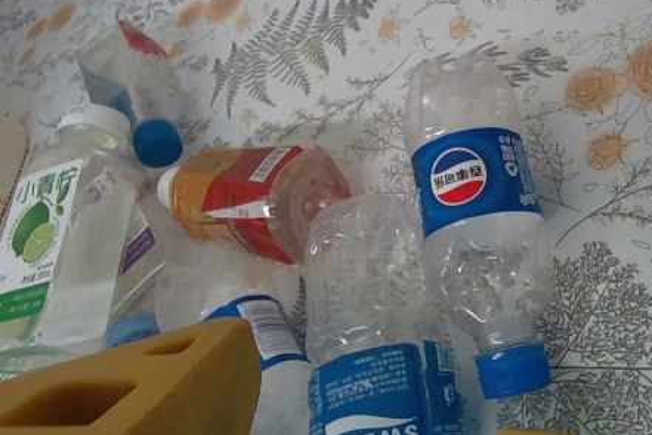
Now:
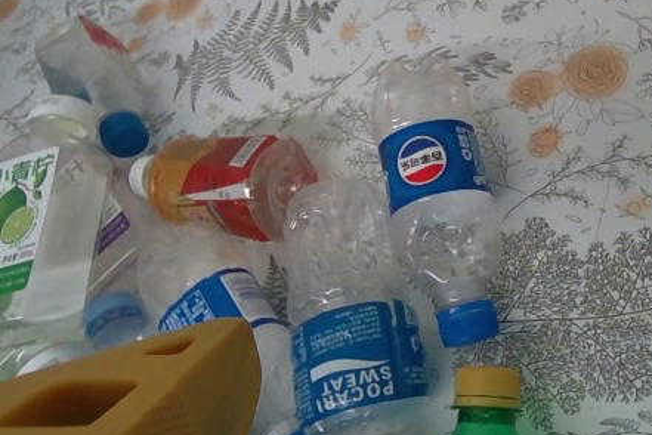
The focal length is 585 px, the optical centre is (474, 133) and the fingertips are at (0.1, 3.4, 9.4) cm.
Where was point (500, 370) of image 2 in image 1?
out of view
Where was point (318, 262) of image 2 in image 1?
[340, 294]
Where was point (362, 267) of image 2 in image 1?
[391, 300]
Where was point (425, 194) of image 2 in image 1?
[461, 217]
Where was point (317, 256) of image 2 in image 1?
[338, 287]
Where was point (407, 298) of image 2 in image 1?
[443, 336]
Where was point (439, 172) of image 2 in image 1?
[478, 190]
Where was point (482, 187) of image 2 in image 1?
[530, 207]
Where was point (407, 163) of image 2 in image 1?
[441, 180]
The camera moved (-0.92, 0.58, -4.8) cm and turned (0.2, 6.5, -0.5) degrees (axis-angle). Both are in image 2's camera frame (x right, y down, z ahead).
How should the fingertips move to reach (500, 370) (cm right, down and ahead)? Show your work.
Match in image 1: out of view, so can't triangulate
Depth: about 26.1 cm
Right of the camera = (x - centre x) * depth / focal length = (500 - 474) * 26.1 / 585 = 1.2 cm
Down from the camera = (y - centre y) * depth / focal length = (370 - 133) * 26.1 / 585 = 10.6 cm
From the fingertips = (right, down, depth) - fingertips = (1.2, 10.6, 26.1) - (0.1, 3.4, 9.4) = (1.1, 7.2, 16.7) cm
Between the fingers? no
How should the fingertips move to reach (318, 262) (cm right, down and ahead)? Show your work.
Match in image 1: (340, 294)
Lens distortion: small
Without the rotation = (340, 294) rotated by (-0.2, -6.5, 0.5) degrees = (266, 300)
Disparity in x = 266 - 318 = -52 px
Pixels from centre = 266 - 474 = -208 px
Depth = (focal length * move right - pixels from centre * move ahead) / disparity = (585 * (-0.92) - (-208) * (-4.8)) / (-52) = (-538.2 - 998.4) / (-52) = -1536.6 / (-52) = 29.5 cm
Right of the camera = (x - centre x) * depth / focal length = (318 - 474) * 29.5 / 585 = -7.9 cm
Down from the camera = (y - centre y) * depth / focal length = (262 - 133) * 29.5 / 585 = 6.5 cm
From the fingertips = (right, down, depth) - fingertips = (-7.9, 6.5, 29.5) - (0.1, 3.4, 9.4) = (-8.0, 3.1, 20.1) cm
Between the fingers? no
